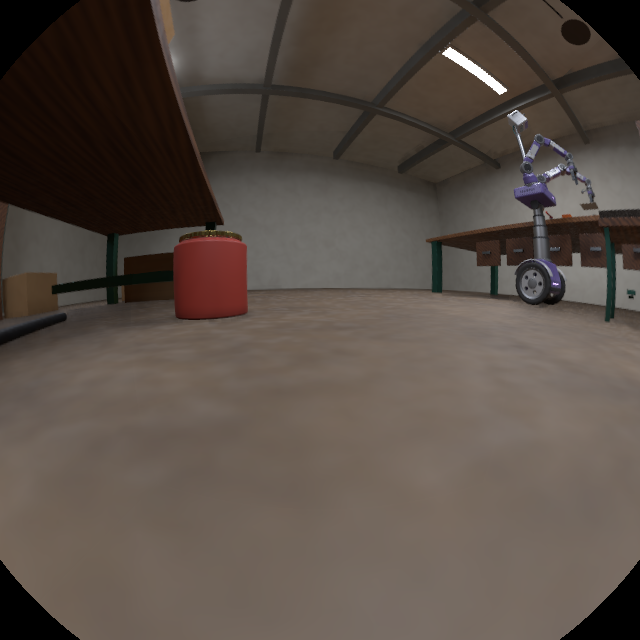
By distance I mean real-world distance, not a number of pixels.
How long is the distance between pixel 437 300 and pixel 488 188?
22.572 ft

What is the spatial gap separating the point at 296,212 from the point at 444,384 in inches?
268.95

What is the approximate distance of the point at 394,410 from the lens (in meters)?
0.17

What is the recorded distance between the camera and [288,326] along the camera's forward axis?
1.803 feet

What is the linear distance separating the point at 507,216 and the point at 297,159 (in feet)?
20.72

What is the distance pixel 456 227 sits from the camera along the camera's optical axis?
692.7 cm

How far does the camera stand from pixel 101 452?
8.9cm

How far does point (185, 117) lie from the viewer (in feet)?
1.91

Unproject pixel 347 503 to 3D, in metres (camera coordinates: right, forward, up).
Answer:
(0.012, 0.086, -0.083)

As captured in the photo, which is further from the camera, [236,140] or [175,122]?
[236,140]

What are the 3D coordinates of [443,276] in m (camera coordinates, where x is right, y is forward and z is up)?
(4.485, 7.870, 1.580)

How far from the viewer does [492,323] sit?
0.56 meters

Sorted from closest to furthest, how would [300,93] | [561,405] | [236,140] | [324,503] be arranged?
[324,503] → [561,405] → [300,93] → [236,140]

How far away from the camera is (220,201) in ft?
18.46

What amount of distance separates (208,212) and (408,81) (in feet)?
14.93

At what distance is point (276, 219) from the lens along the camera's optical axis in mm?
6141

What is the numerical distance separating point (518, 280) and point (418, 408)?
202.3 cm

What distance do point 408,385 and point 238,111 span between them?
20.208 feet

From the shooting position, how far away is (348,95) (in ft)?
11.13

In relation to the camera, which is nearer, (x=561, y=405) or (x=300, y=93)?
(x=561, y=405)

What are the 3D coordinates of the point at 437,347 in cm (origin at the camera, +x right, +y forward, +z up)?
(18.5, 34.7, -4.3)

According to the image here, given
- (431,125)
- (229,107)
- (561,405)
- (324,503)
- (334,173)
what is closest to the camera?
(324,503)

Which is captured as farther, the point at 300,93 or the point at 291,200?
the point at 291,200
